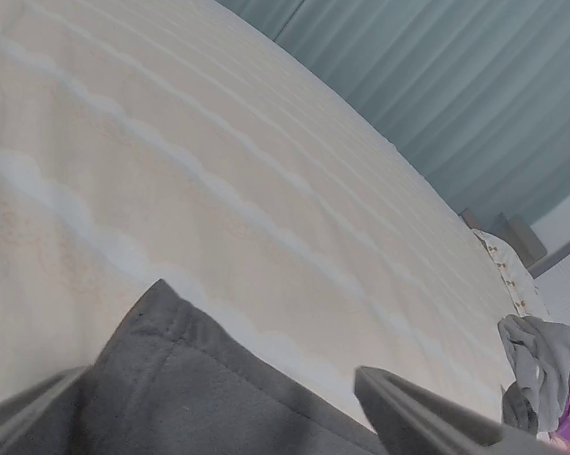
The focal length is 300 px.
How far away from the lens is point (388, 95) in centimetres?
127.3

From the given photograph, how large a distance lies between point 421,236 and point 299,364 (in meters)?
0.375

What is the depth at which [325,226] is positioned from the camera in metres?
0.233

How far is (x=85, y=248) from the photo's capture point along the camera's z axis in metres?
0.092

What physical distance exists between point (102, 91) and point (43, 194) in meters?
0.097

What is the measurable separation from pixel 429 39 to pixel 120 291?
4.842 ft

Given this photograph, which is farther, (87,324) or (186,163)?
(186,163)

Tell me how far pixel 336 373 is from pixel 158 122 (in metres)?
0.178

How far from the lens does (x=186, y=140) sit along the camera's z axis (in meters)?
0.179

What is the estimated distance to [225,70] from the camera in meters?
0.332

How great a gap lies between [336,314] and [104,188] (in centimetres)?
14.1

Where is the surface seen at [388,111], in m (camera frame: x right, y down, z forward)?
(0.485, -0.525, 1.312)

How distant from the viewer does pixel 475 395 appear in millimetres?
255

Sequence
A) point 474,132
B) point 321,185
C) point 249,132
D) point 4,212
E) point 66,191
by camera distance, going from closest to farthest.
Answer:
point 4,212 → point 66,191 → point 249,132 → point 321,185 → point 474,132

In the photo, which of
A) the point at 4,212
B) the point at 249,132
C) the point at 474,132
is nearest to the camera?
the point at 4,212

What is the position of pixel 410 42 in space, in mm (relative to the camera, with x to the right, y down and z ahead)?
(562, -777, 1129)

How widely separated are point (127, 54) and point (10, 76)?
0.119m

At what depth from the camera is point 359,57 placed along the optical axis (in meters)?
1.192

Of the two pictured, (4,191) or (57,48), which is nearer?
(4,191)

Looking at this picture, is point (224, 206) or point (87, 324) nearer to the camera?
point (87, 324)

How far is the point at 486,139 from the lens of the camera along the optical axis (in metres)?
1.315

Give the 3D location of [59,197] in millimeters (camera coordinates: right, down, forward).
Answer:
(-87, -12, 95)

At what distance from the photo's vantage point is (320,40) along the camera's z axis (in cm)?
117.0
